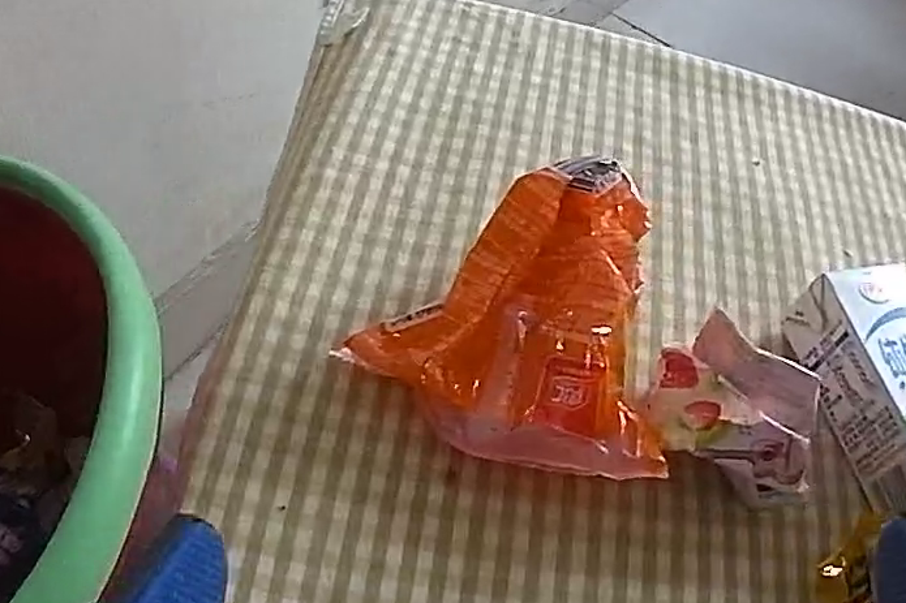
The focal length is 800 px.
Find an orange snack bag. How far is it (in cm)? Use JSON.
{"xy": [510, 366], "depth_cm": 27.1}
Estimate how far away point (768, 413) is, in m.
0.281
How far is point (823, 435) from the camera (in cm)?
31.6
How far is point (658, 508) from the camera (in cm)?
27.9
